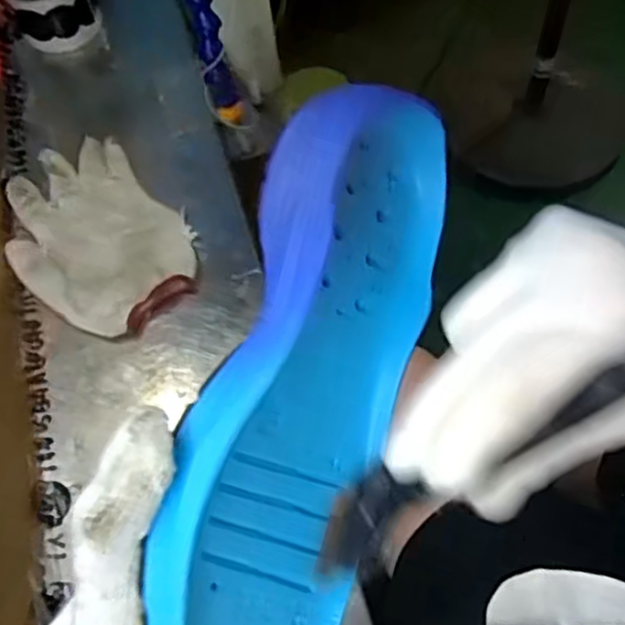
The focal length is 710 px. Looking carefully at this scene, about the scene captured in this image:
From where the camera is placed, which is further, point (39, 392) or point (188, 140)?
point (188, 140)

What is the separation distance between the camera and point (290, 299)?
273 millimetres

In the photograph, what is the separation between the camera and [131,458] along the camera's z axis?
0.227 metres

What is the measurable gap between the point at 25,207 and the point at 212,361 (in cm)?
22.8

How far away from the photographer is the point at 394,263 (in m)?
0.324

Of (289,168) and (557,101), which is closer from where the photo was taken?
(289,168)

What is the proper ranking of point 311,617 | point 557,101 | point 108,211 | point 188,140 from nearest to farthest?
point 311,617, point 108,211, point 188,140, point 557,101

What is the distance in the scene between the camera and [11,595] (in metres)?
0.452

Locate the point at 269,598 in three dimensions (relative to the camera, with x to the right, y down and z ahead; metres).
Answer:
(-0.016, 0.107, 0.260)

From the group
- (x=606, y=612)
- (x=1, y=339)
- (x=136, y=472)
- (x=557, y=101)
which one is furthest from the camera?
(x=557, y=101)

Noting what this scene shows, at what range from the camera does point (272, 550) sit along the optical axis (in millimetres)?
267

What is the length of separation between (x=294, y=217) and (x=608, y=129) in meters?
1.435

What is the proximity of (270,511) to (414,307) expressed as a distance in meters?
0.115

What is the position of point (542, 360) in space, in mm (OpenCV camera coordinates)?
(68, 14, 207)

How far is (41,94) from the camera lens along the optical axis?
0.739m

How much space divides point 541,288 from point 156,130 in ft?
1.841

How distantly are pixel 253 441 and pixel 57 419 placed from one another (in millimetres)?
347

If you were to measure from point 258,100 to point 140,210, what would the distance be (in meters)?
0.231

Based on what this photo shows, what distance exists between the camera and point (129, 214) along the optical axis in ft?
2.081

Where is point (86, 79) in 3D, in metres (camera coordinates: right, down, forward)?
(-0.240, -0.248, 0.778)

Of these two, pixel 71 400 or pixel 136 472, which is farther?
pixel 71 400

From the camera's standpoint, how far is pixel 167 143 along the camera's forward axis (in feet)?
2.310

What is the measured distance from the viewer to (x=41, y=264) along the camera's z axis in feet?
1.969
